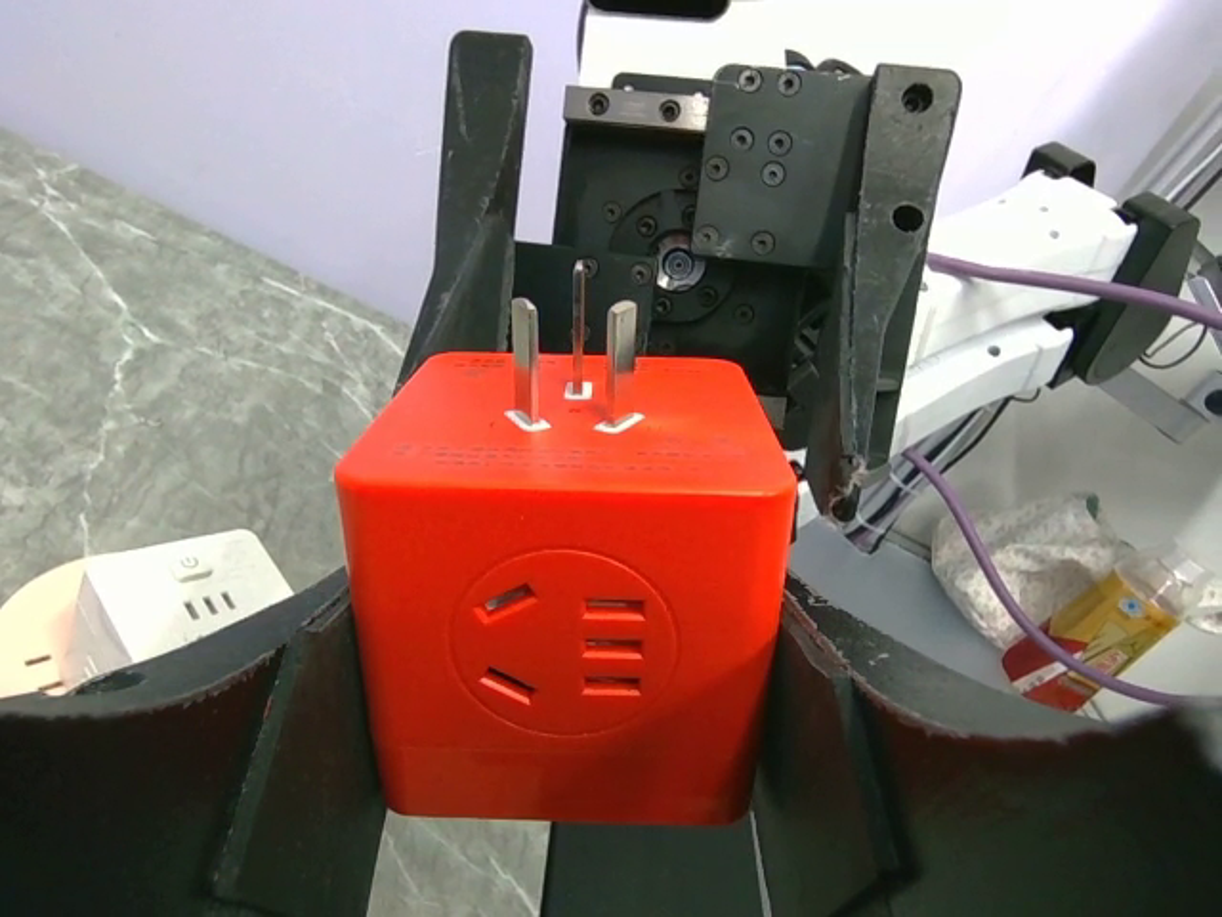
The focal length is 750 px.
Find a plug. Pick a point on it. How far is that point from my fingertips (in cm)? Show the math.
Where the fingertips would meet: pixel (578, 552), depth ≈ 14.9 cm
Plug: pixel (566, 526), depth ≈ 9.2 cm
Forward = object depth - fingertip depth = 9.2 - 14.9 = -5.7 cm
Right of the fingertips ≈ 0.1 cm
Down from the fingertips ≈ -1.0 cm
Distance = √(forward² + right² + down²) = √((-5.7)² + 0.1² + (-1.0)²) = 5.8 cm
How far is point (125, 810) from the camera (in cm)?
3.0
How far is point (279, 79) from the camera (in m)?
0.589
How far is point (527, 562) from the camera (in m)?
0.094
